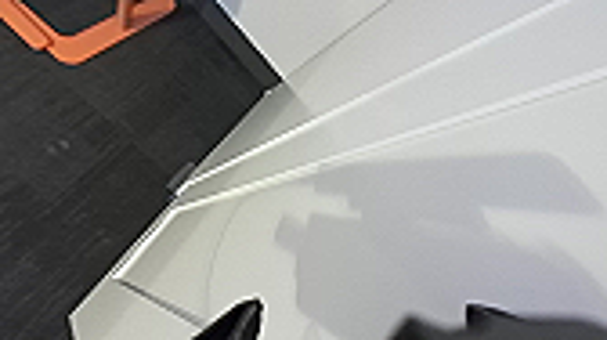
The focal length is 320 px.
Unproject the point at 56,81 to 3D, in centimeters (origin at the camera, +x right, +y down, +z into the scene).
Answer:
(-62.9, -25.3, 83.2)

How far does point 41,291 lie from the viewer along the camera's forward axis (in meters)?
0.743

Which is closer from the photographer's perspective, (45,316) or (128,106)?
(45,316)

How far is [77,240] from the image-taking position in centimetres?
80.0

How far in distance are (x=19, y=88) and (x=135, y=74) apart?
10.87 inches

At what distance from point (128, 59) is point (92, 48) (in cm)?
9.2

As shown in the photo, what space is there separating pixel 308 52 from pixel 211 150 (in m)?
0.449

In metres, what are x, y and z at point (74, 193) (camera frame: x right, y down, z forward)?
(-0.568, 0.037, 0.813)

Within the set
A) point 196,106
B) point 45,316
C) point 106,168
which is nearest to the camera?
point 45,316

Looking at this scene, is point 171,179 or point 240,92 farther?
point 240,92

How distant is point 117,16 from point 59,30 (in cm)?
15.9

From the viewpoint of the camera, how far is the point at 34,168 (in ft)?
2.538

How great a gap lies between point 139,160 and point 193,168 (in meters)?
0.155

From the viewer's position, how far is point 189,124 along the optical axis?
3.385 feet

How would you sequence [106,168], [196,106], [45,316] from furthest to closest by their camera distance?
[196,106], [106,168], [45,316]

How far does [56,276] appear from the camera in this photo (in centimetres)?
76.2

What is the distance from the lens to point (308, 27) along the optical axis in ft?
3.230

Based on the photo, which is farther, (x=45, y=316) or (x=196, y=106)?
(x=196, y=106)

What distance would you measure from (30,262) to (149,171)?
0.343 meters

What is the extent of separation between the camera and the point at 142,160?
92.6cm

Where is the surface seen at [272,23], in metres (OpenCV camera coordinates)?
(-0.085, -0.500, 1.040)

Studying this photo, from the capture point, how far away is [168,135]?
983 millimetres

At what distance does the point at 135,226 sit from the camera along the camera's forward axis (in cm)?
88.4
